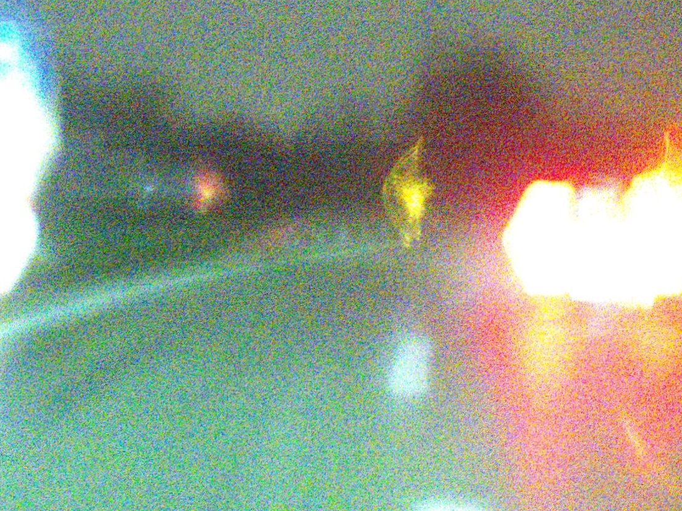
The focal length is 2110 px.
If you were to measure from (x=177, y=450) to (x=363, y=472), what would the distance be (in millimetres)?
1356

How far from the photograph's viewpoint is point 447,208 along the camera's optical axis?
5381 centimetres

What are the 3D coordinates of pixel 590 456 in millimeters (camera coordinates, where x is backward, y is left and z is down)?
(-12707, -1489, 1194)

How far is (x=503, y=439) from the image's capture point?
13.9m

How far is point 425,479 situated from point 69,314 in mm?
14283

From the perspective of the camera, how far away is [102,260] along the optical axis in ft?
83.0

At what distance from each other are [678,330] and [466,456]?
12.2 m

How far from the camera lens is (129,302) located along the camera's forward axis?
2548cm

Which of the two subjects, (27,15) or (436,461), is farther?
(27,15)

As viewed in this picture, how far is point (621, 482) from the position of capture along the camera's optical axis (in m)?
11.7

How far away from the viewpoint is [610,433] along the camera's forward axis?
14067 millimetres

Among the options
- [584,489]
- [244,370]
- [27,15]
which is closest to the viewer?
[584,489]

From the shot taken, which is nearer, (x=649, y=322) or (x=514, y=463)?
(x=514, y=463)

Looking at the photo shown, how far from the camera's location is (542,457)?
1267 cm

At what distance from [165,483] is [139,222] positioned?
14688 millimetres

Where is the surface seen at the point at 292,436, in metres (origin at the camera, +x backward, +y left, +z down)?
(-13.49, 0.31, 1.14)

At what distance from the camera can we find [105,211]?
83.4 ft

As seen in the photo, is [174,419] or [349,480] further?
[174,419]

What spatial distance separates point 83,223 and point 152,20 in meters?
3.82

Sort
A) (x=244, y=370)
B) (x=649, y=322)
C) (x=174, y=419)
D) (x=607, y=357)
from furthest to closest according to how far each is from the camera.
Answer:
(x=649, y=322) > (x=607, y=357) > (x=244, y=370) > (x=174, y=419)

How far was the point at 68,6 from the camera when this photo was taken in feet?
92.6

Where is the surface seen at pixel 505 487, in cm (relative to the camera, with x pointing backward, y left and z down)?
(-1120, -86, 122)

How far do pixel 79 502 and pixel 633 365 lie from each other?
10.3 m
